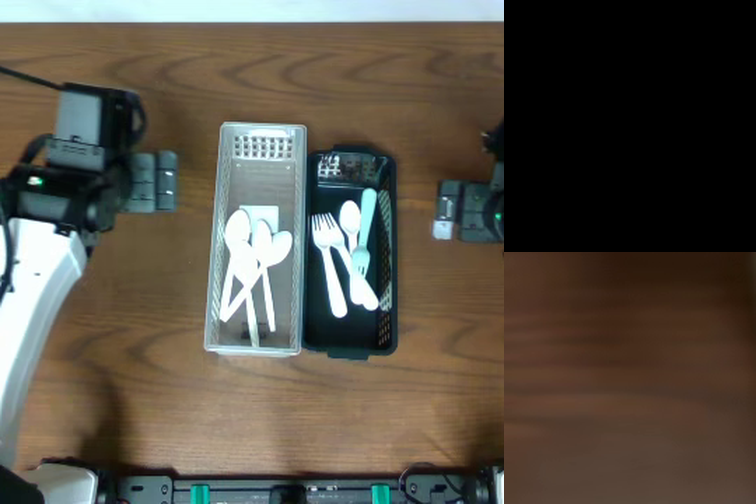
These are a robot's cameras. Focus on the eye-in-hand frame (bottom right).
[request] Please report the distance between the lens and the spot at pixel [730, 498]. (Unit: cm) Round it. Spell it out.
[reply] twenty-eight centimetres
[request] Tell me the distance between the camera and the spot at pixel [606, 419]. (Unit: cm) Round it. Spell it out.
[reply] twenty-nine centimetres
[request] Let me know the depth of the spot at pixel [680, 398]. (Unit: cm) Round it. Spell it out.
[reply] twenty-nine centimetres
